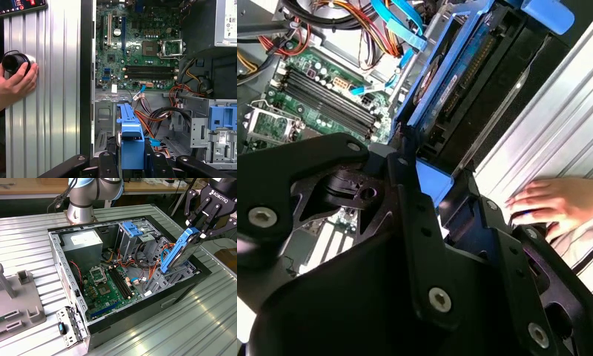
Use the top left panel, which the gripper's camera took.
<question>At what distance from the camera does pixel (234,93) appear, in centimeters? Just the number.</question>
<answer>35.5</answer>
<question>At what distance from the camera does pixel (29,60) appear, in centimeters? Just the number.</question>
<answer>42.3</answer>
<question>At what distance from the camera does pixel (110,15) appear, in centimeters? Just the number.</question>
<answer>40.8</answer>
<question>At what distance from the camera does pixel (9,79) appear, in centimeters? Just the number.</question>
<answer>37.2</answer>
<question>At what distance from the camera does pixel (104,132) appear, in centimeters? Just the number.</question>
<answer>44.0</answer>
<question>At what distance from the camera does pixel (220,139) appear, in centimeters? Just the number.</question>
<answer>29.4</answer>
